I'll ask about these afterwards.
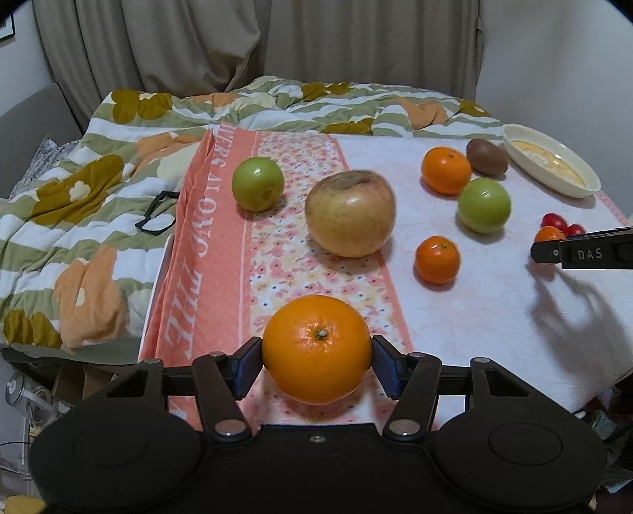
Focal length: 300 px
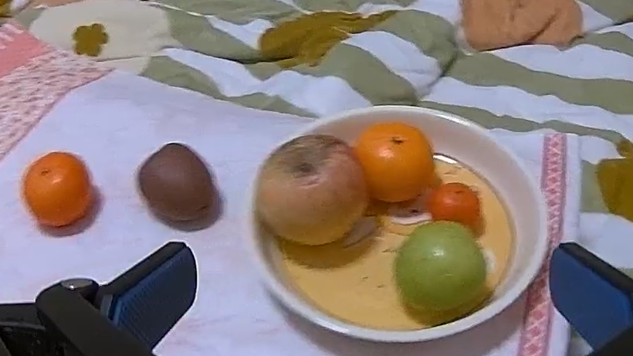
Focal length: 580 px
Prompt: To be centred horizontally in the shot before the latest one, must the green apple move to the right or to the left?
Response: Left.

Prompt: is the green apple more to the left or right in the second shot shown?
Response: Right.

